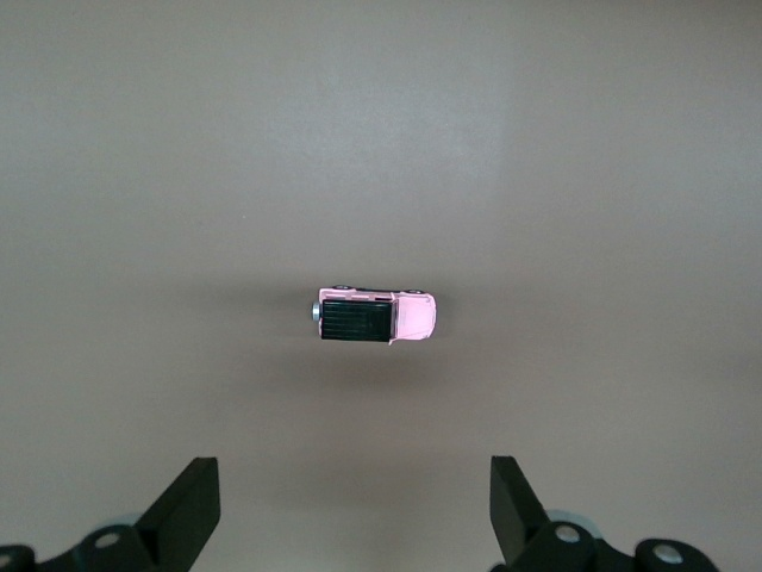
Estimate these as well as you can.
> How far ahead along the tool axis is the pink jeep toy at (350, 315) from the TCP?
30.9 cm or so.
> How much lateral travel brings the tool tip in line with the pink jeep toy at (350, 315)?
Estimate: 2.5 cm left.
